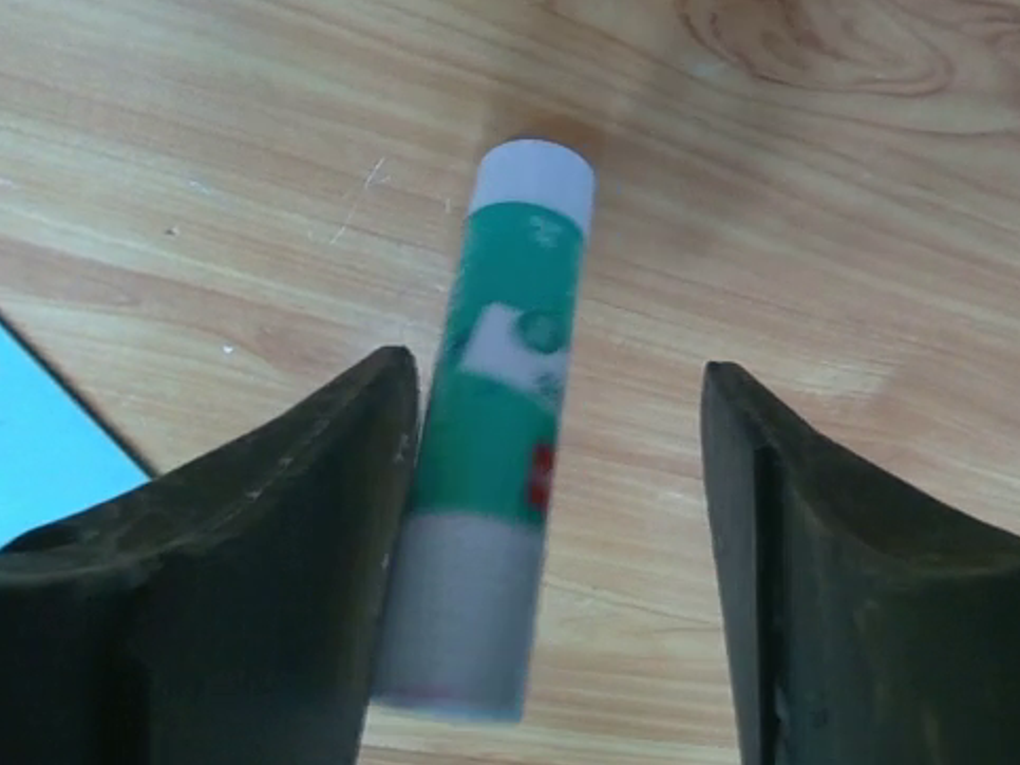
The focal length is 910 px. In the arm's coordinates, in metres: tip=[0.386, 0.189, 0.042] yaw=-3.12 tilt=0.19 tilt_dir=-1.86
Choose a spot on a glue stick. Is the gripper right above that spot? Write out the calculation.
Glue stick: pixel (465, 567)
Where the gripper would land: (554, 370)
Error right in the picture ≈ -0.012 m
Error up in the picture ≈ 0.003 m
Picture right, in the arm's axes = (cos(yaw), sin(yaw)) = (cos(-3.12), sin(-3.12)) = (-1.000, -0.022)
Picture up, in the arm's axes = (-sin(yaw), cos(yaw)) = (0.022, -1.000)
Move = error right × picture right + error up × picture up = -0.012 × (-1.000, -0.022) + 0.003 × (0.022, -1.000) = (0.012, -0.003) m
Goal = tip + move = (0.386, 0.189) + (0.012, -0.003) = (0.398, 0.186) m
Distance to move = √(0.012² + (-0.003)²) = 0.012 m
Lined up (within 0.02 m)? 0.012 < 0.02, so yes
